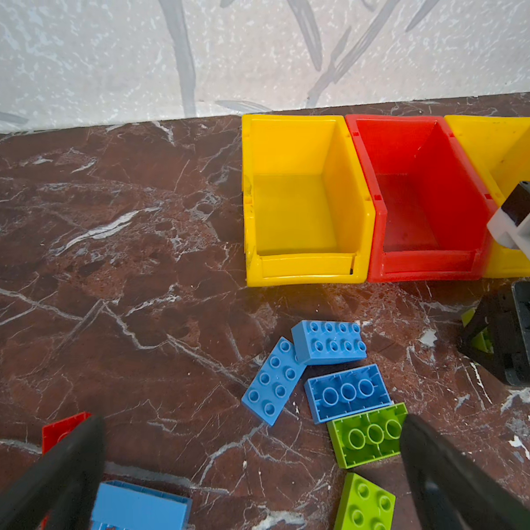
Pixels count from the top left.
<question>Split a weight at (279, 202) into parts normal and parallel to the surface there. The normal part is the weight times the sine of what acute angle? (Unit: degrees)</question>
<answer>89</answer>
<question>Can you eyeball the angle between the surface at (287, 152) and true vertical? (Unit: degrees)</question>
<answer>0</answer>
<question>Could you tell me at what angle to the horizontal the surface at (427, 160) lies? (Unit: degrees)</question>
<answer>85</answer>
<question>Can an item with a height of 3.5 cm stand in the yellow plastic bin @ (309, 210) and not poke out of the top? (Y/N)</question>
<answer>Y</answer>
